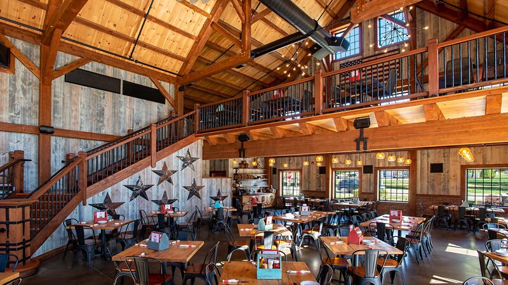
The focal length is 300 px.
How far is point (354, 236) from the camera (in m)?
5.094
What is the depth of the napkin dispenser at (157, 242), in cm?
459.8
